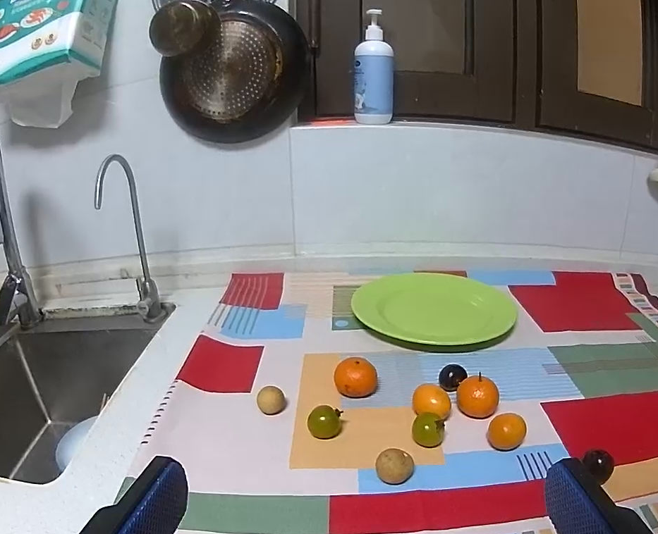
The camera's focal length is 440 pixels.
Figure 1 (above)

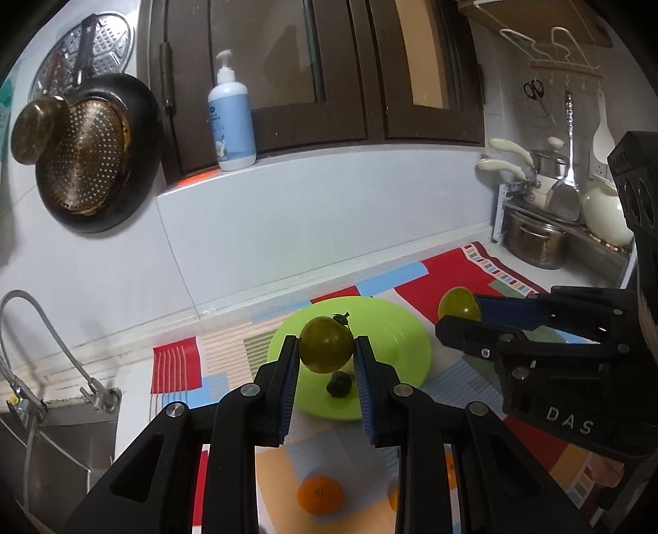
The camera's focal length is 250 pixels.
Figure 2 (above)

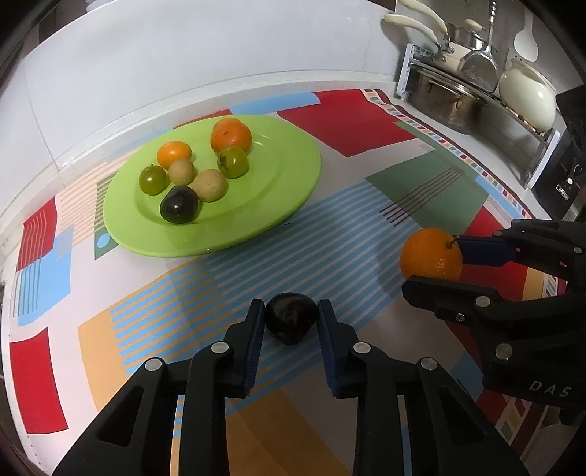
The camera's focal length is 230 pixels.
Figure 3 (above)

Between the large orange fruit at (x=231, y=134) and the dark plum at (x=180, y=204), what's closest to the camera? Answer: the dark plum
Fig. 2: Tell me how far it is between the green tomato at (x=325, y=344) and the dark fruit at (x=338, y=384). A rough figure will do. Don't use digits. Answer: seven inches
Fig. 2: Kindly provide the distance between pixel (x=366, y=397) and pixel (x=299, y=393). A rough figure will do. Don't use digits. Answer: nine inches
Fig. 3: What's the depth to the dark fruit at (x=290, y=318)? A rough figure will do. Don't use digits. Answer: four inches
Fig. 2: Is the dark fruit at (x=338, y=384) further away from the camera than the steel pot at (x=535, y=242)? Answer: nope
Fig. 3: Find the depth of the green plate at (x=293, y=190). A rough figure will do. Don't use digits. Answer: seven inches
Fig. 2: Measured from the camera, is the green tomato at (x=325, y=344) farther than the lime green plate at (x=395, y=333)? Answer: nope
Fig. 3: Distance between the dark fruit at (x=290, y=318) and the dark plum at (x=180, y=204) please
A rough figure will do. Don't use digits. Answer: four inches
